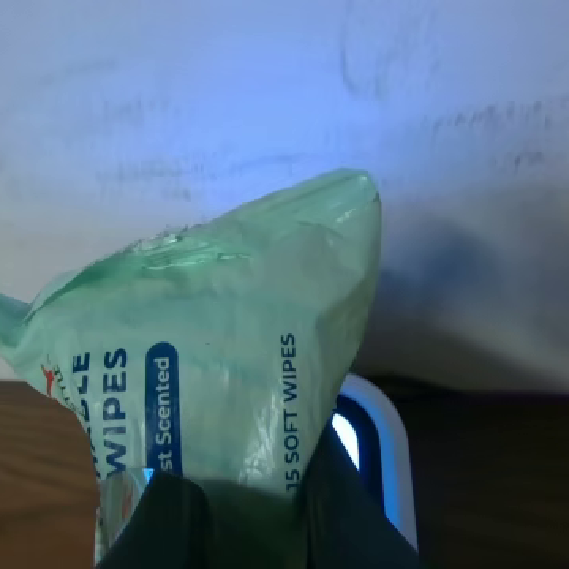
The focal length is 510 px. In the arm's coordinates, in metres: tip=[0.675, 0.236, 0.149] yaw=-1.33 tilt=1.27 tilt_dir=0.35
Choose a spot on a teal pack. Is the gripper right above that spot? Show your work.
Teal pack: pixel (190, 340)
Going straight down, the gripper lands at: (236, 470)
Error right in the picture: about 0.003 m
Error up in the picture: about 0.007 m
Picture right, in the arm's axes = (cos(yaw), sin(yaw)) = (cos(-1.33), sin(-1.33)) = (0.238, -0.971)
Picture up, in the arm's axes = (-sin(yaw), cos(yaw)) = (0.971, 0.238)
Move = error right * picture right + error up * picture up = 0.003 * (0.238, -0.971) + 0.007 * (0.971, 0.238) = (0.008, -0.001) m
Goal = tip + move = (0.675, 0.236) + (0.008, -0.001) = (0.683, 0.235) m
Length of the move = sqrt(0.008^2 + (-0.001)^2) = 0.008 m
Lined up (within 0.02 m)? 0.008 < 0.02, so yes
